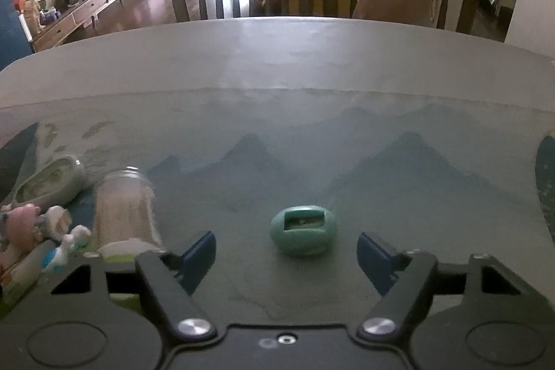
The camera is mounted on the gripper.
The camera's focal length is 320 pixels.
Q1. What distance is the patterned table at (294,65) from the camera at? I need it in millimeters.
A1. Roughly 325 mm

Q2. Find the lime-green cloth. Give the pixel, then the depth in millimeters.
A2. Can't see any lime-green cloth

Q3. Locate the teal egg-shaped sharpener and estimate the distance from the camera (millimeters).
A3. (304,231), 173 mm

